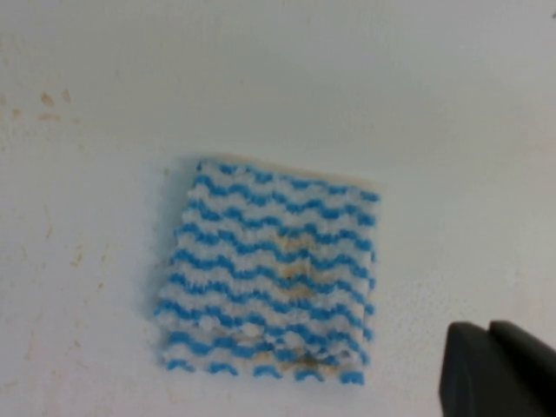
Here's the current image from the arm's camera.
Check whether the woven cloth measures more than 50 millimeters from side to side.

Yes

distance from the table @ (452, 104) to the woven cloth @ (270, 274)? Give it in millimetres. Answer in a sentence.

That's roughly 176 millimeters.

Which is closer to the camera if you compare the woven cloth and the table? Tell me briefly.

The woven cloth.

